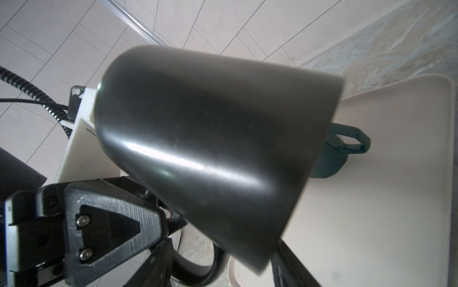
How much does the wrist need to advance for the fingertips to be even with the black mug at pixel (331, 159)? 16 cm
How far do I shift left or right to line up with the handle at pixel (361, 136)? right 19 cm
Forward gap along the approach axis between gripper tips and the handle at pixel (361, 136)? 14 cm
does the tool need to go right to center on the black mug at pixel (331, 159) yes
